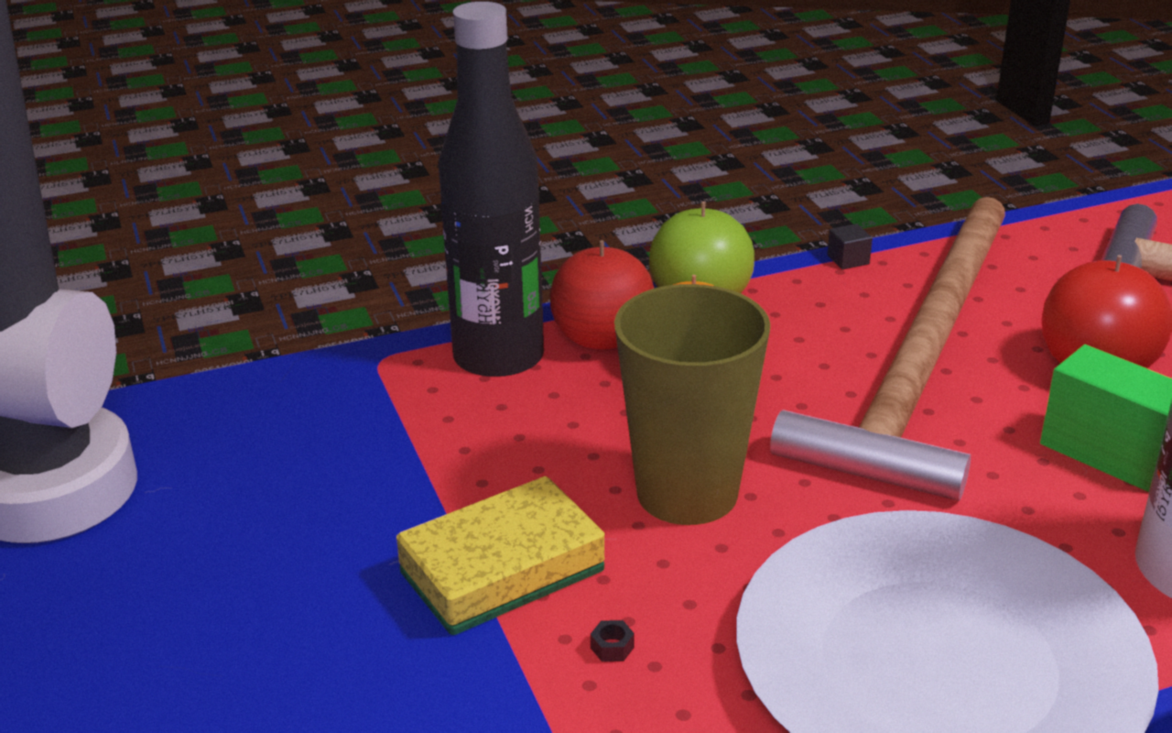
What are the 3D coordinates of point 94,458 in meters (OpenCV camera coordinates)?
(-0.272, 0.051, 0.825)

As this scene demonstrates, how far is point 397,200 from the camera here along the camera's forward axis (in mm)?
2492

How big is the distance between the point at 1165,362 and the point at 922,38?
2.245 metres

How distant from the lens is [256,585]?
788 millimetres

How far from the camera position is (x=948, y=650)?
28.91 inches

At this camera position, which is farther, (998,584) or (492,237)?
(492,237)

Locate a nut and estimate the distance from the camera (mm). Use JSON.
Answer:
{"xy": [612, 633], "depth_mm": 748}

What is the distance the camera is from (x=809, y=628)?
74.4 cm

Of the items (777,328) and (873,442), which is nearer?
(873,442)

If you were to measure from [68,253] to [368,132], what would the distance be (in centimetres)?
61.3

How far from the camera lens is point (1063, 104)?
9.122 feet

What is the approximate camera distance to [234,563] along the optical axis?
80.3cm

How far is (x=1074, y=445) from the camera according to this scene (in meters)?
0.864

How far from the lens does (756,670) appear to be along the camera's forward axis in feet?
2.321

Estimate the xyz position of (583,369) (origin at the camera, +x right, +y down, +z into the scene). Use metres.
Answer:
(-0.001, 0.002, 0.956)

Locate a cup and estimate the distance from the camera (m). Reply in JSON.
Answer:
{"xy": [689, 399], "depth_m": 0.766}

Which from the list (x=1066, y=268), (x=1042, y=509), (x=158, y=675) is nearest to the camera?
(x=158, y=675)

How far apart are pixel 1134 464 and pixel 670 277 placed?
12.34 inches

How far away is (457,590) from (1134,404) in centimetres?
38.8
